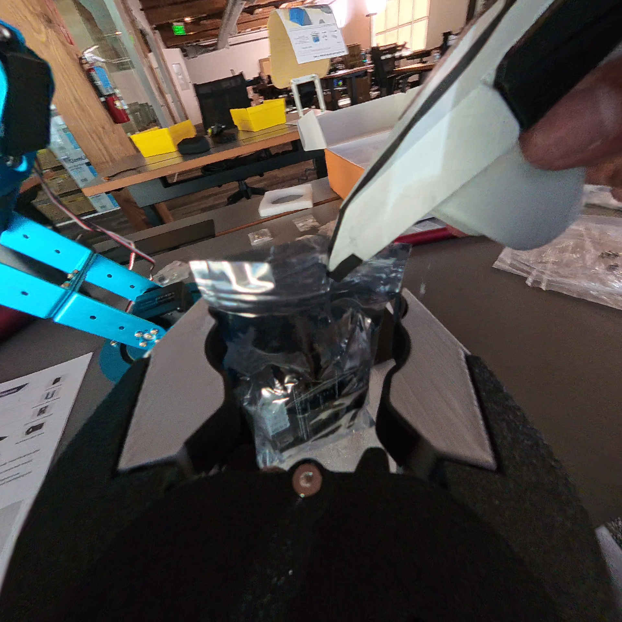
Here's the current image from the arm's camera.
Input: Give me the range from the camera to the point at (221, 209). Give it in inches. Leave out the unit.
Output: 26.5
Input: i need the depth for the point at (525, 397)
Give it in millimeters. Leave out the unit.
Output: 211
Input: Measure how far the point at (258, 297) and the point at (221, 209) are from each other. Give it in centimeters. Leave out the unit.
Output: 66.3
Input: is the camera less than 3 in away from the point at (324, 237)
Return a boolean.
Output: false
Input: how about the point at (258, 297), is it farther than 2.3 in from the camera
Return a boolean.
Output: true
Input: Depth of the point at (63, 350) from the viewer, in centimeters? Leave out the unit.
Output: 36.0
